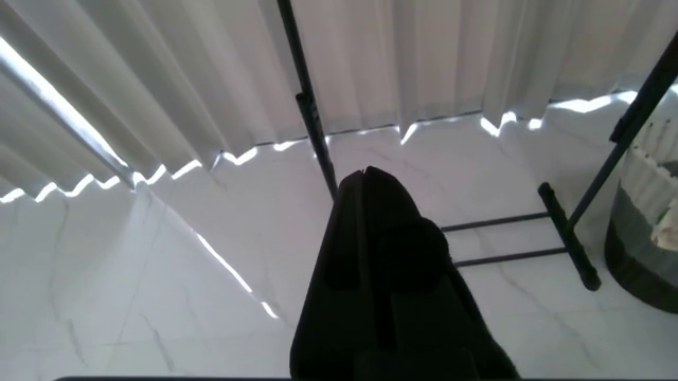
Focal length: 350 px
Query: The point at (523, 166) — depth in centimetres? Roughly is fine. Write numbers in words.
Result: one hundred thirty-seven centimetres
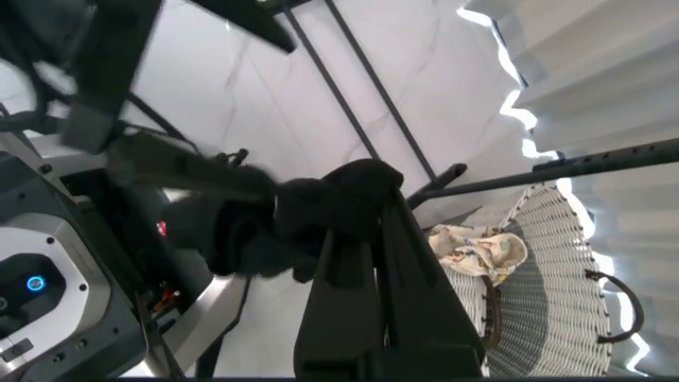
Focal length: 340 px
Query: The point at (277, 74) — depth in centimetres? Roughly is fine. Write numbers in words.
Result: one hundred centimetres
